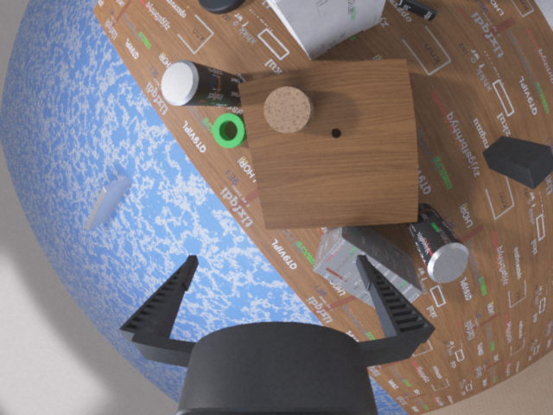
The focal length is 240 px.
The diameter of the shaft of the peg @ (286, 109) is 5 cm.
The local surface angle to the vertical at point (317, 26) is 0 degrees.
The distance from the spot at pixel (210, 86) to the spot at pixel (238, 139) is 11 cm.
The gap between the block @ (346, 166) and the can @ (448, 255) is 1 cm.
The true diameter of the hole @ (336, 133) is 1 cm.
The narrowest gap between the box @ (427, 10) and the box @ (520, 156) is 20 cm.
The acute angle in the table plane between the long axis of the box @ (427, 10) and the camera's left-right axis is 18 degrees.
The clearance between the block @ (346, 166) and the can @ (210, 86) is 2 cm.
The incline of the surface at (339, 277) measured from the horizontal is 0 degrees.
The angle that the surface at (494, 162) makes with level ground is 90 degrees.
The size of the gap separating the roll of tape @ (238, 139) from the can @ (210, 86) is 1 cm.
